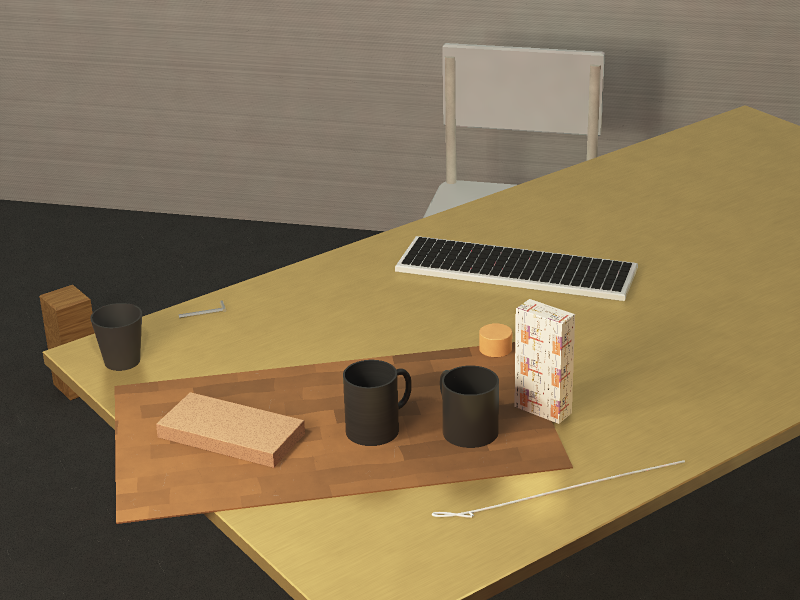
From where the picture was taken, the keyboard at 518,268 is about 283 centimeters away.
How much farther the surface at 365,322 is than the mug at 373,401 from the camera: 38 centimeters.
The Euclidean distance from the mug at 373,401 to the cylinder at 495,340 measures 33 centimeters.
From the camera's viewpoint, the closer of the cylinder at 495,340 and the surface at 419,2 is the cylinder at 495,340.
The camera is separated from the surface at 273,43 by 472 centimeters.
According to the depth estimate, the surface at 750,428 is 238 centimeters from the camera.
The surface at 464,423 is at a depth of 233 centimeters.
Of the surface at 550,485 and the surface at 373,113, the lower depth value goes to the surface at 550,485.
